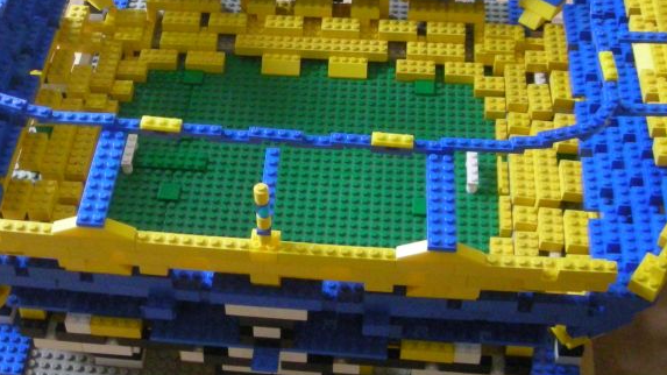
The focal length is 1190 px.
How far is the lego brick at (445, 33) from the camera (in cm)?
98.8
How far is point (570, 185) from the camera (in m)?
0.848
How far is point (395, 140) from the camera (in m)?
0.684
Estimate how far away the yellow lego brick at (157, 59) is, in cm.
100.6
